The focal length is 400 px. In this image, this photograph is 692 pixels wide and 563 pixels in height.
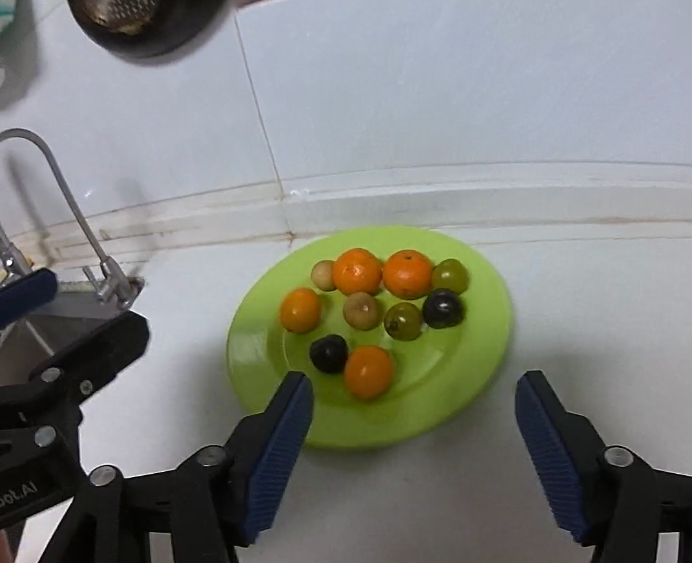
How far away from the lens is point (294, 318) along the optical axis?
305 millimetres

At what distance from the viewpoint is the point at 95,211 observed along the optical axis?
0.499 m

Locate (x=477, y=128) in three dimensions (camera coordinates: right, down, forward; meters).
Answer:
(0.115, -0.138, 0.326)

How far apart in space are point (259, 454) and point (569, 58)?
352 millimetres

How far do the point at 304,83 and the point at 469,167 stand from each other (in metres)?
0.174

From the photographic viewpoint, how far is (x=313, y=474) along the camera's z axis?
0.231m

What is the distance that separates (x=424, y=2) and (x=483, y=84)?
0.089 metres

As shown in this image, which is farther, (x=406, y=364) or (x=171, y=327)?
(x=171, y=327)

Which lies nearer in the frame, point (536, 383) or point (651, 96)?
point (536, 383)

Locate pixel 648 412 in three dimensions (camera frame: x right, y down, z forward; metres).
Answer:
(0.192, 0.089, 0.194)

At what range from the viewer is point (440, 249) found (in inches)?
13.23

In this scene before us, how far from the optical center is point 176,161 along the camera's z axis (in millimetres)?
417

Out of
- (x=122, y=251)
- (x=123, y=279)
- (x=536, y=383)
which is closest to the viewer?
(x=536, y=383)

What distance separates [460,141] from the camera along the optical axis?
33.9cm

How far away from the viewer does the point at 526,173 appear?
340mm

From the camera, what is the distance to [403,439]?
0.716 ft

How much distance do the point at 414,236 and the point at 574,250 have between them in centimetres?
15.1

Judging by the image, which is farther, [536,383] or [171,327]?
[171,327]

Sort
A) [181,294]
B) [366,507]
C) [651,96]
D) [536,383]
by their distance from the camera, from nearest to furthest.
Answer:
[536,383], [366,507], [651,96], [181,294]

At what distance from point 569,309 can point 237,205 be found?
0.351m

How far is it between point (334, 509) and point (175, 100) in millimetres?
395

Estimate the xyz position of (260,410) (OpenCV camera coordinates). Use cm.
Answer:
(-6.0, 8.6, 25.5)

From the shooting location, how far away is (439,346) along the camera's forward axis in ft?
0.903
